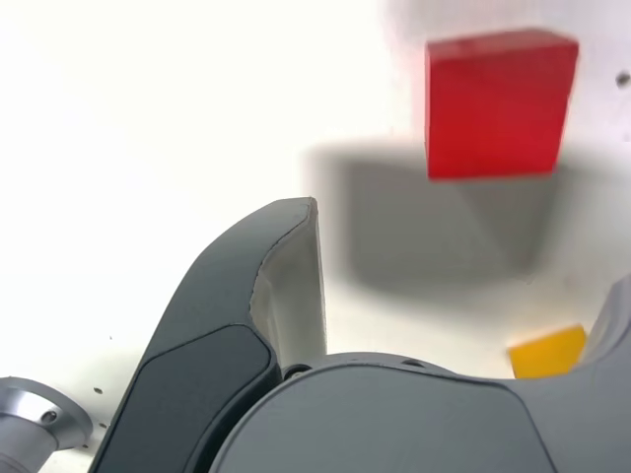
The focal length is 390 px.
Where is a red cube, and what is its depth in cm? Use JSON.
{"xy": [500, 104], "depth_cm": 11.5}
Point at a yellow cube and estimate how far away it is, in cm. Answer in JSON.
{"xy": [548, 352], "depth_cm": 21.3}
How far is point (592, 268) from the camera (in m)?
0.18
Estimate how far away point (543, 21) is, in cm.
13.4
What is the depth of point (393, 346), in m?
0.24
